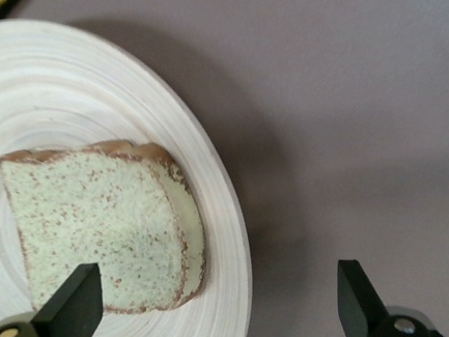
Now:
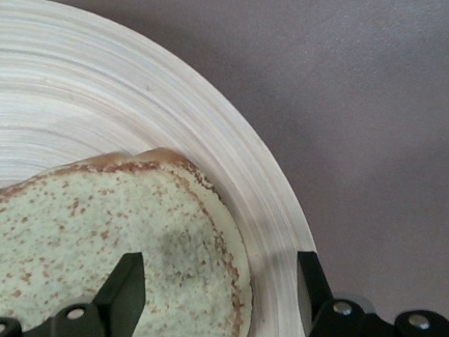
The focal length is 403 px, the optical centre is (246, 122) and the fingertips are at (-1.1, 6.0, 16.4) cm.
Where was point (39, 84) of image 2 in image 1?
[79, 84]
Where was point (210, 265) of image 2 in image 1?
[169, 235]
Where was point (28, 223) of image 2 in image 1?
[65, 180]
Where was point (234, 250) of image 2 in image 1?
[186, 228]
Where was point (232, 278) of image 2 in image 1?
[182, 248]
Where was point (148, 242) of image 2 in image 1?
[133, 210]
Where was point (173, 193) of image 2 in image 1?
[149, 180]
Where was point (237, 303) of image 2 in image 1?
[185, 266]
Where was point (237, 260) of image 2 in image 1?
[188, 236]
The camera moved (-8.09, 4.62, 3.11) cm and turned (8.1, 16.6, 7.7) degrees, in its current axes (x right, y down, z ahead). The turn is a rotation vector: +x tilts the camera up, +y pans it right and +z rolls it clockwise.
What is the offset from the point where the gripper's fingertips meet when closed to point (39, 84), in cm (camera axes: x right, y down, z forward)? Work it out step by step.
In image 1: (79, 84)
Lens distortion: small
With the camera's turn undone = (79, 84) rotated by (-8.1, -16.6, -7.7) degrees = (-82, 176)
Disparity in x = -82 - 39 = -121 px
Pixels from centre = -82 - 246 = -328 px
Depth = (focal length * move right - pixels from centre * move ahead) / disparity = (403 * (-8.09) - (-328) * 3.11) / (-121) = (-3260.27 - (-1020.08)) / (-121) = -2240.19 / (-121) = 18.5 cm
Right of the camera = (x - centre x) * depth / focal length = (39 - 246) * 18.5 / 403 = -9.5 cm
Down from the camera = (y - centre y) * depth / focal length = (84 - 122) * 18.5 / 403 = -1.7 cm
From the fingertips = (right, down, depth) - fingertips = (-9.5, -1.7, 18.5) - (-1.1, 6.0, 16.4) = (-8.4, -7.7, 2.1) cm
If I closed now, would that point be between the fingertips? no
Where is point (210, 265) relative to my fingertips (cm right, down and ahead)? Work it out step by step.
In image 1: (169, 235)
Lens distortion: small
With the camera's turn undone = (169, 235) rotated by (-8.1, -16.6, -7.7) degrees = (52, 335)
Disparity in x = 52 - 210 = -158 px
Pixels from centre = 52 - 246 = -194 px
Depth = (focal length * move right - pixels from centre * move ahead) / disparity = (403 * (-8.09) - (-194) * 3.11) / (-158) = (-3260.27 - (-603.34)) / (-158) = -2656.93 / (-158) = 16.8 cm
Right of the camera = (x - centre x) * depth / focal length = (210 - 246) * 16.8 / 403 = -1.5 cm
Down from the camera = (y - centre y) * depth / focal length = (265 - 122) * 16.8 / 403 = 6.0 cm
From the fingertips = (right, down, depth) - fingertips = (-1.5, 6.0, 16.8) - (-1.1, 6.0, 16.4) = (-0.4, 0.0, 0.4) cm
If I closed now, would that point be between the fingertips? yes
